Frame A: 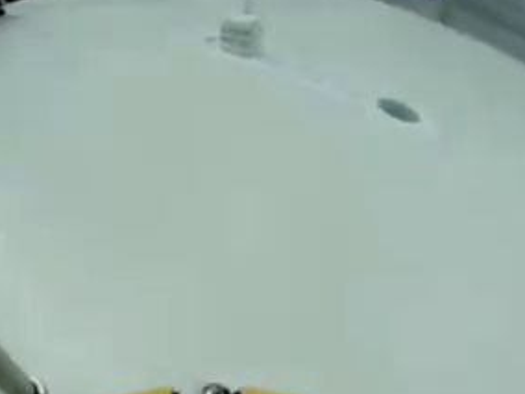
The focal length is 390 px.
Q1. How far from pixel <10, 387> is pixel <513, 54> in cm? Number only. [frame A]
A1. 97.7

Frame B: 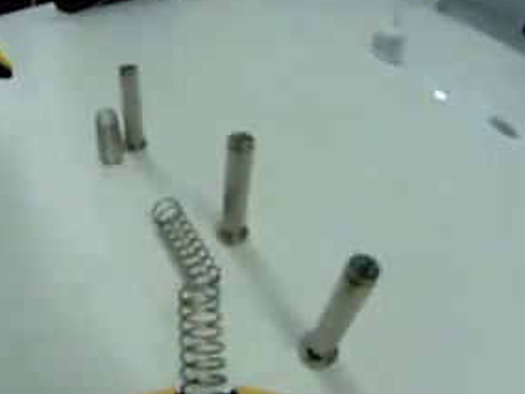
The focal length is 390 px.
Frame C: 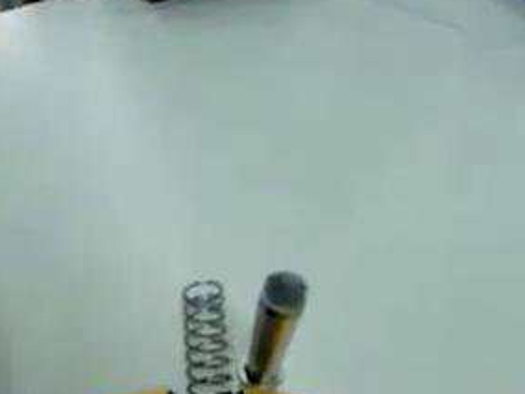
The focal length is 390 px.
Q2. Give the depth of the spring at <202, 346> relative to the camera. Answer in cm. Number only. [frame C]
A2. 13.1

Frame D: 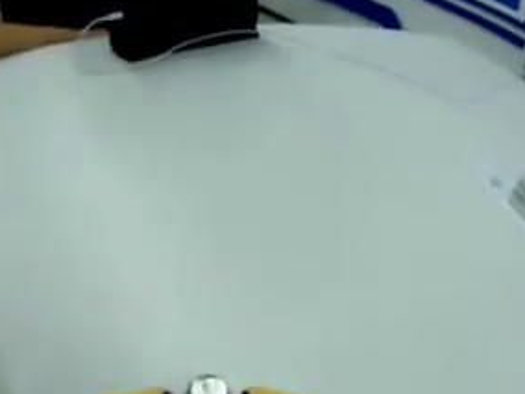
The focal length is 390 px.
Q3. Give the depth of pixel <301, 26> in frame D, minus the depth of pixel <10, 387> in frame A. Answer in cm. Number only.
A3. 59.0

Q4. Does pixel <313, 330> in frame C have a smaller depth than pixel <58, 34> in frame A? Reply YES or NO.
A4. YES

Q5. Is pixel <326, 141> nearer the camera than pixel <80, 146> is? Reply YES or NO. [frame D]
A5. NO

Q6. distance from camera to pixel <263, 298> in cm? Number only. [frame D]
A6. 21.1

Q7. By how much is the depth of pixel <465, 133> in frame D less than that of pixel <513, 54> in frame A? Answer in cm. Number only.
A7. 27.8

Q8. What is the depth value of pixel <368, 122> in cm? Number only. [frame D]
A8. 39.9

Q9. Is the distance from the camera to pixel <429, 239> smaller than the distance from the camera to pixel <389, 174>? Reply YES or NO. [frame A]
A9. YES

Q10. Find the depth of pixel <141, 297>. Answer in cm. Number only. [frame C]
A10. 14.6

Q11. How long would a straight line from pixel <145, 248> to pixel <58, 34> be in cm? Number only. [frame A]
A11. 37.8

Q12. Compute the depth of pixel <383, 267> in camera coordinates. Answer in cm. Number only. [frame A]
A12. 19.1

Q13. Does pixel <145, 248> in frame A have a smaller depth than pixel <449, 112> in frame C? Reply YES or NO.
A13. YES

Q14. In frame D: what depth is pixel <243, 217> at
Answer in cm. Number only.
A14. 26.0

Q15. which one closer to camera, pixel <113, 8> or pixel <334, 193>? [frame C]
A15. pixel <334, 193>

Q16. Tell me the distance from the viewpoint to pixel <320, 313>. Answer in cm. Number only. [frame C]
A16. 14.9

